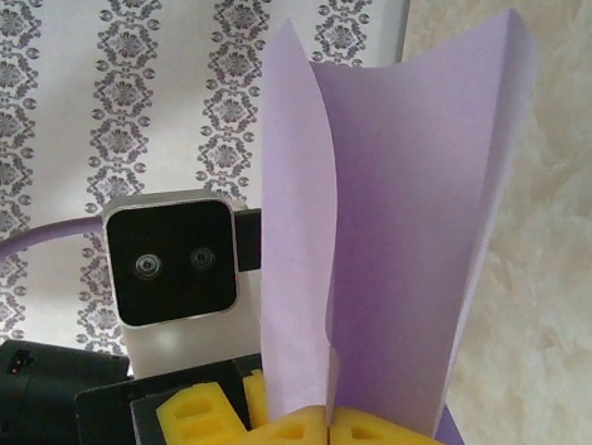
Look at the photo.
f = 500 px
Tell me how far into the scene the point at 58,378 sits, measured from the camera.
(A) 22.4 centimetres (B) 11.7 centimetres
(A)
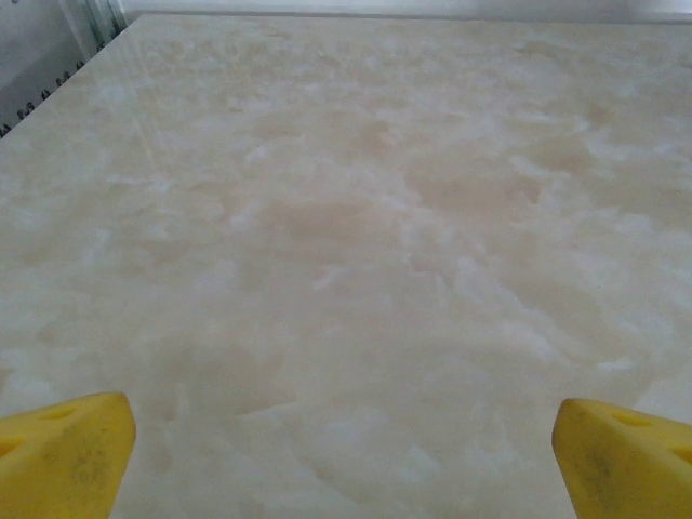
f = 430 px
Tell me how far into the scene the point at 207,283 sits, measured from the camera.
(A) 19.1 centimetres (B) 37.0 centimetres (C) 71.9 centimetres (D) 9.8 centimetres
(A)
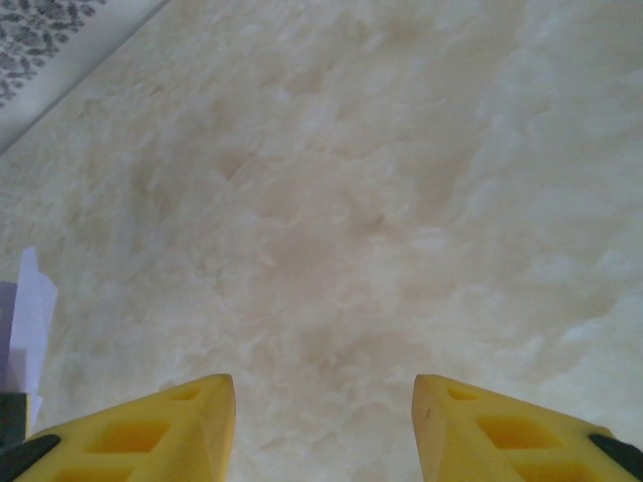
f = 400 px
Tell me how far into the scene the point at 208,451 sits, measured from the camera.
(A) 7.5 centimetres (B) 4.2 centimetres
(A)
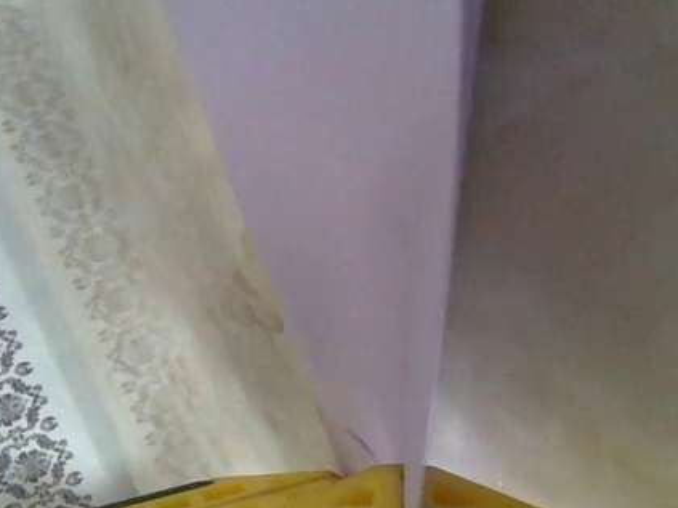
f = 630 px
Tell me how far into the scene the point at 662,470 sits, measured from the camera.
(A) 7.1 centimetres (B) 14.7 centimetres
(A)
